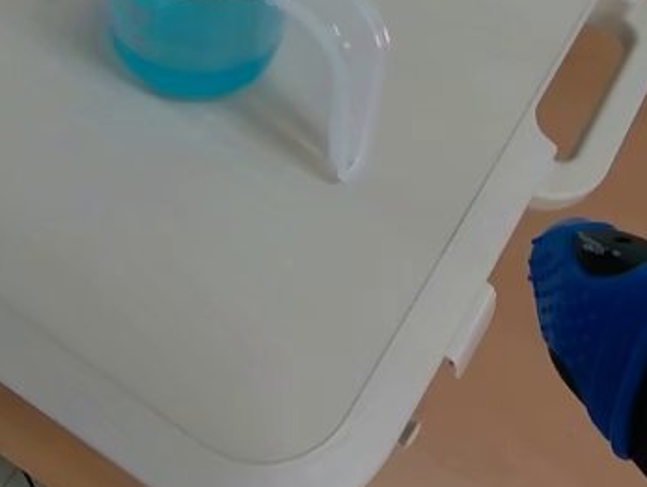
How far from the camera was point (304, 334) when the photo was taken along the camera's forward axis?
285mm

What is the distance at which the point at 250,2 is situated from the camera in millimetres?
259

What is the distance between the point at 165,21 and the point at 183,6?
0.013 metres

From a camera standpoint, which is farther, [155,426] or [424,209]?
[424,209]

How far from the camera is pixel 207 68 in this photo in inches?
11.38

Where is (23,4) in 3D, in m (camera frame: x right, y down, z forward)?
(-0.129, -0.103, 0.307)

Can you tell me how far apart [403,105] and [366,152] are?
0.030 m

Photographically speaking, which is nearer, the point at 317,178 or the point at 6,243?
the point at 6,243

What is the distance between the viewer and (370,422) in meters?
0.280

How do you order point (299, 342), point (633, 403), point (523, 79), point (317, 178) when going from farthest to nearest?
point (523, 79)
point (317, 178)
point (299, 342)
point (633, 403)

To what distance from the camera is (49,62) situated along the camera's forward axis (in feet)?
0.988

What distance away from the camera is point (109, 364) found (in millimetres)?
267

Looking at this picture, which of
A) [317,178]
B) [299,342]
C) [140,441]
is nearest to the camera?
[140,441]

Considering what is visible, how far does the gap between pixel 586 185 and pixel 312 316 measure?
0.164 m

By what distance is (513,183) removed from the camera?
32.5 centimetres

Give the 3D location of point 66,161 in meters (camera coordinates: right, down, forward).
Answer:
(-0.103, -0.033, 0.289)

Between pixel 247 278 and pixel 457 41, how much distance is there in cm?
15.3

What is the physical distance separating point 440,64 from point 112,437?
0.700 ft

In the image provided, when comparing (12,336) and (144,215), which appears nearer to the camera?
(12,336)

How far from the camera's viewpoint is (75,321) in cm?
27.0

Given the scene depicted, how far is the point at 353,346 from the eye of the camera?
11.30 inches

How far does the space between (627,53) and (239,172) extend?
0.738 ft

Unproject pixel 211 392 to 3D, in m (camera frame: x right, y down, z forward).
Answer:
(-0.042, 0.055, 0.272)
